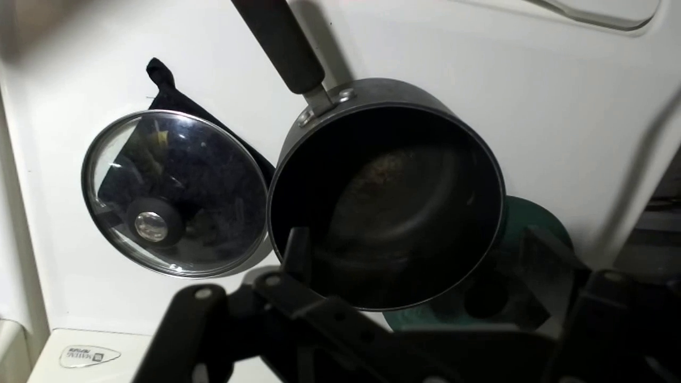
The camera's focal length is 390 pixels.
distance camera to the surface at [423, 22]:
353 mm.
lid (x, y):
[213, 191]
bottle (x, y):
Bottle not found.
the surface at [102, 322] minus the surface at [414, 33] depth:
125 mm.
camera-to-pot holder distance:
368 mm.
